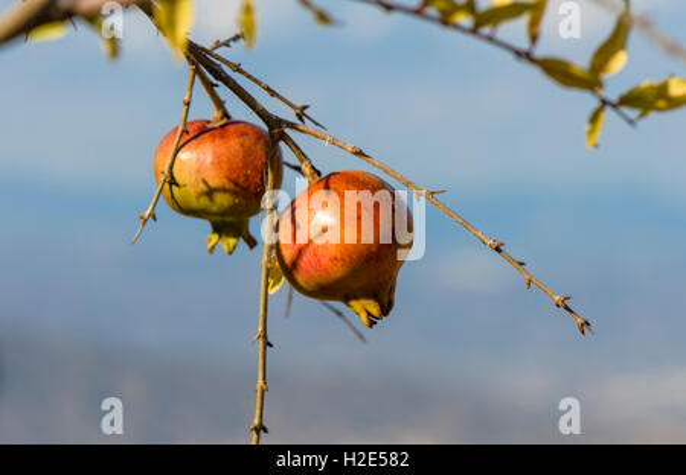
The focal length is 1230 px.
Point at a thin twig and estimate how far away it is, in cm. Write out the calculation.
Pixel: (262, 297)
Edge pixels: (256, 443), (272, 130)
Size in the image = √((272 - 256)² + (443 - 130)²) = 313 px
Real size ≈ 18.7 cm
Distance from the camera = focal length × real size / size in the image = 1230 × 18.7 / 313 = 73.5 cm
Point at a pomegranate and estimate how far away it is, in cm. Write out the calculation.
Pixel: (346, 242)
Edge pixels: (334, 172), (368, 326)
Size in the image = √((368 - 334)² + (326 - 172)²) = 158 px
Real size ≈ 9.7 cm
Distance from the camera = focal length × real size / size in the image = 1230 × 9.7 / 158 = 75.5 cm
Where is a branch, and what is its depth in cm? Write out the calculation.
Pixel: (384, 168)
Edge pixels: (189, 49), (589, 323)
Size in the image = √((589 - 189)² + (323 - 49)²) = 485 px
Real size ≈ 31.7 cm
Distance from the camera = focal length × real size / size in the image = 1230 × 31.7 / 485 = 80.4 cm
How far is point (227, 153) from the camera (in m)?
0.859
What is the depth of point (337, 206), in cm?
74.9
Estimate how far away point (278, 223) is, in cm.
78.8
